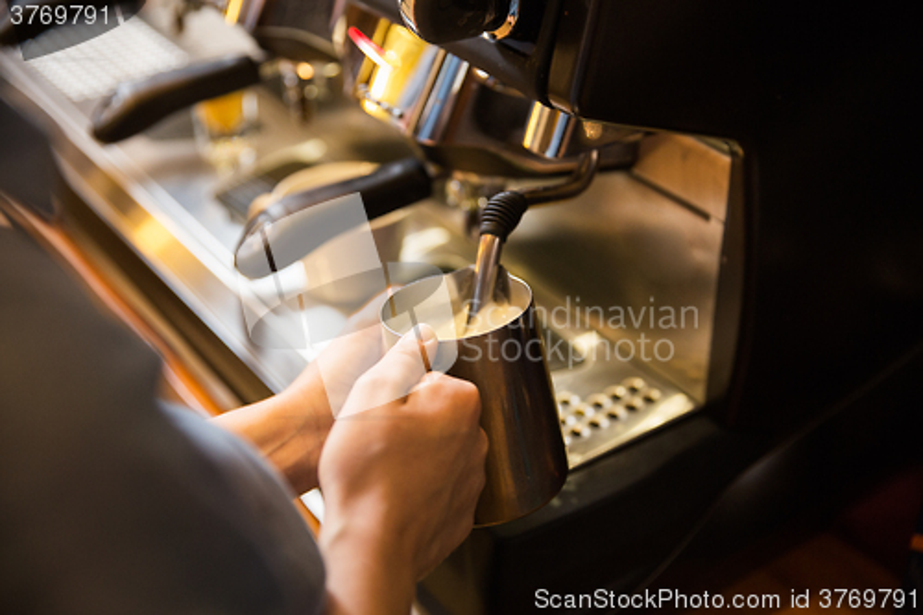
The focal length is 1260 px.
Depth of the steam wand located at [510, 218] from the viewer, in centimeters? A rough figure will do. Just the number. 77
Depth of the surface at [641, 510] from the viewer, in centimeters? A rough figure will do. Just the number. 87
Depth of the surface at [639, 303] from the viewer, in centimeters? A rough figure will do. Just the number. 96
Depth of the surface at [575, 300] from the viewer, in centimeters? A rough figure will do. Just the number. 103
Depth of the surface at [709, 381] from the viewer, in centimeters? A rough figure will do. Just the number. 91
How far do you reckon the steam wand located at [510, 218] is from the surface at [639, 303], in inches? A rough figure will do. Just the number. 9
